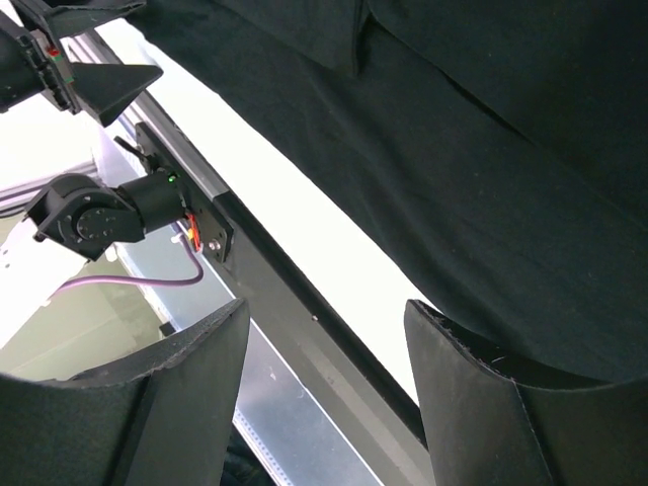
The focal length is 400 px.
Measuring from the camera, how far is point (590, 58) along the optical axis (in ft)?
0.484

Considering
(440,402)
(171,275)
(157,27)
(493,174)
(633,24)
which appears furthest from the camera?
(171,275)

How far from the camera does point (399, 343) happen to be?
0.317 metres

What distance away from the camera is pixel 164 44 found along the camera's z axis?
0.357m

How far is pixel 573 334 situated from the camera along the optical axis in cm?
20.3

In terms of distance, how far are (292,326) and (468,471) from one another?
364mm

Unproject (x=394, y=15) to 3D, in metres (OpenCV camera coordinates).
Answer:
(0.032, -0.114, 0.193)

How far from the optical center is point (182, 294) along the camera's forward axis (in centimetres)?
71.0

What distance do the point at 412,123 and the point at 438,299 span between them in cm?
11.4

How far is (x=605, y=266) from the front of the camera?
0.177m

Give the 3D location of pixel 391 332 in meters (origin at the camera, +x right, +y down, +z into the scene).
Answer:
(0.050, 0.069, 0.318)

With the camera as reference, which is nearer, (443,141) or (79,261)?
(443,141)

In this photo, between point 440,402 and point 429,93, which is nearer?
point 440,402

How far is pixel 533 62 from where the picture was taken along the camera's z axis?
0.162m

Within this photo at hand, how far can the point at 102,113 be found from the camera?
1.190 feet

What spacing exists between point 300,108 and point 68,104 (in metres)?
0.238

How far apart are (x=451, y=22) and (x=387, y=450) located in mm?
390

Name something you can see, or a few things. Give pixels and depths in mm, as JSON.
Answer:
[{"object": "black t-shirt", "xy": [486, 152], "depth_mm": 193}]
